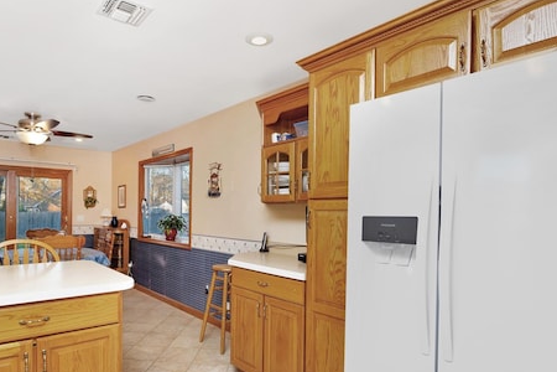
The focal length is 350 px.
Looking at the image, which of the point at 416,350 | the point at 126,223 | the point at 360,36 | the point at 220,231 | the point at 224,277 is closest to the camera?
the point at 416,350

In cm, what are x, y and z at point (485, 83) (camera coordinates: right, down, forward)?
(67, -33, 126)

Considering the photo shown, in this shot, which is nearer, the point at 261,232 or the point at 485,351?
the point at 485,351

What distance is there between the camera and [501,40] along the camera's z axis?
1555 mm

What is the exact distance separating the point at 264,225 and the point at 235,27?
71.0 inches

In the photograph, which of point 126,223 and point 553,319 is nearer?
point 553,319

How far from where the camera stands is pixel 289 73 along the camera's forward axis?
3.07 meters

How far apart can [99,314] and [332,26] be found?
6.95ft

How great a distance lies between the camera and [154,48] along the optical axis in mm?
2529

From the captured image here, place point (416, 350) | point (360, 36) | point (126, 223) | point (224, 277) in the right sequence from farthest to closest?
point (126, 223)
point (224, 277)
point (360, 36)
point (416, 350)

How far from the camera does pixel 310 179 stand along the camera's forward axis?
222 cm

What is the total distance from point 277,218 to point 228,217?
777 millimetres

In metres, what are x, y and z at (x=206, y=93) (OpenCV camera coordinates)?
(-0.73, -0.90, 3.51)

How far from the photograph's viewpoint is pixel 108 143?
19.0 feet

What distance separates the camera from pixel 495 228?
118cm

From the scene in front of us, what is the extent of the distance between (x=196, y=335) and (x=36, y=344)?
228 centimetres

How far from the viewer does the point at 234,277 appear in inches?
106

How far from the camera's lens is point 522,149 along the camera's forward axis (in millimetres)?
1154

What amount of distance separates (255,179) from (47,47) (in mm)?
2020

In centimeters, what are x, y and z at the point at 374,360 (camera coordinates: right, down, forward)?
(39, 72, 143)

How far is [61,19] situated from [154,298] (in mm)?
3900

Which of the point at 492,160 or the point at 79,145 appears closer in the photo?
the point at 492,160

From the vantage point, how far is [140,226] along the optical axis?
18.1ft
